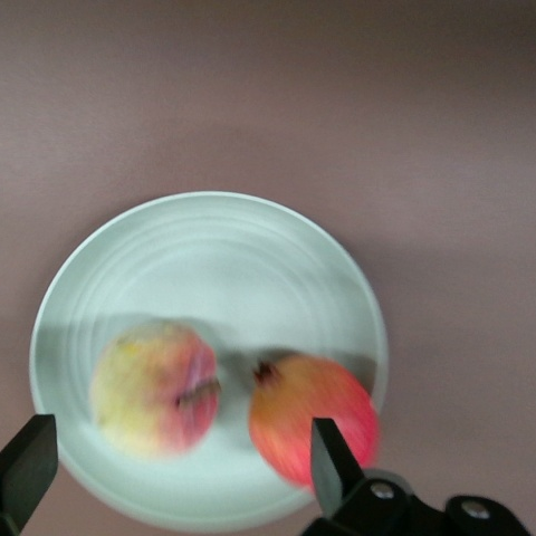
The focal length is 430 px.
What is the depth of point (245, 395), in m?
0.307
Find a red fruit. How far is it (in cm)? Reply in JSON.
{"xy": [300, 388], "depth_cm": 25.7}
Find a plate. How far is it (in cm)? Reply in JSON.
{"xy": [227, 262], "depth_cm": 29.1}
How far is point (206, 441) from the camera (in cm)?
31.0
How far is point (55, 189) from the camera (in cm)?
28.1
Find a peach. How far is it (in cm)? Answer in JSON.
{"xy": [154, 384], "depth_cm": 26.2}
